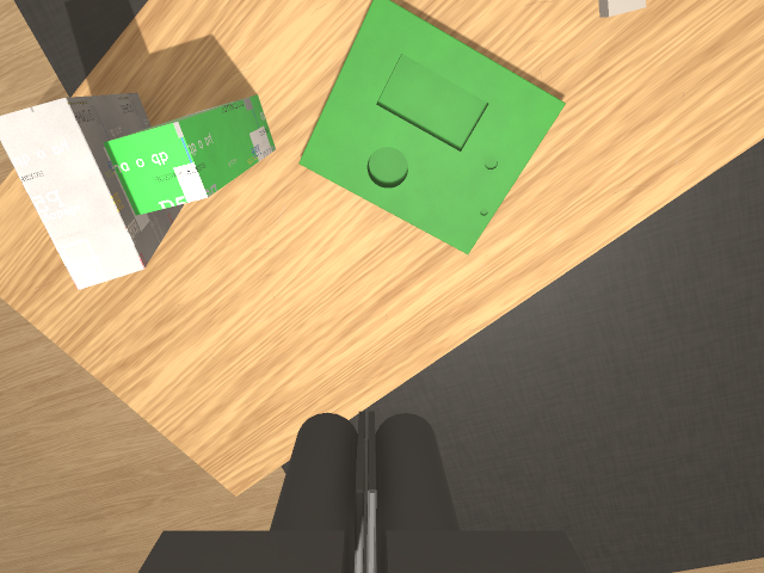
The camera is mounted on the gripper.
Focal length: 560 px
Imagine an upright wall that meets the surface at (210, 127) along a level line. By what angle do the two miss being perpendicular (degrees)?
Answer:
90°
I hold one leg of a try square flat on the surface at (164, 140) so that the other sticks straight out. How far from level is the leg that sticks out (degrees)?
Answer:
90°
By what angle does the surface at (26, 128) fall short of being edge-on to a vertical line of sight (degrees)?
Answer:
72°
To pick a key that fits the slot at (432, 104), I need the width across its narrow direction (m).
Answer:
0.04m
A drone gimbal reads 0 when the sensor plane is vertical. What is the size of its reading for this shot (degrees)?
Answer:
65°
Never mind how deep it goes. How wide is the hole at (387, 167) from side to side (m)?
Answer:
0.03m
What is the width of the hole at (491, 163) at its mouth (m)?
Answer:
0.01m
